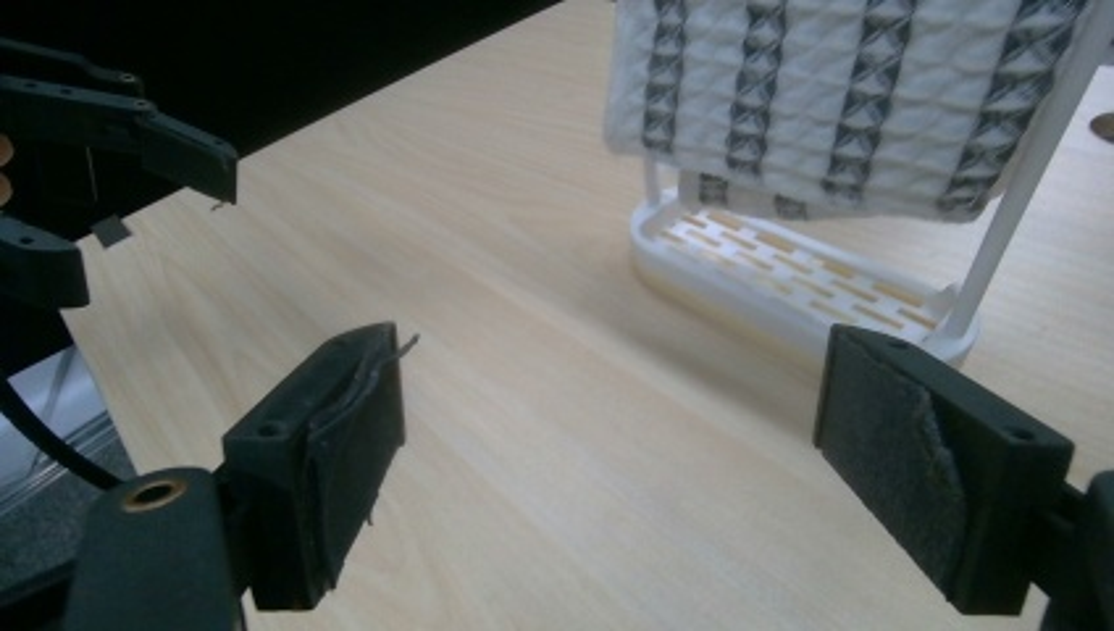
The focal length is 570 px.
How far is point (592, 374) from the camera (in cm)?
27.0
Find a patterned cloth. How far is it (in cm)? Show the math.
Pixel: (826, 109)
Endpoints: (608, 110), (1033, 110)
Apparent size = 1033 − 608 = 425 px
Actual size ≈ 13.5 cm
Distance = focal length × actual size / apparent size = 570 × 13.5 / 425 = 18.1 cm
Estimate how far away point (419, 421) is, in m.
0.267
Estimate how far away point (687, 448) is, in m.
0.235
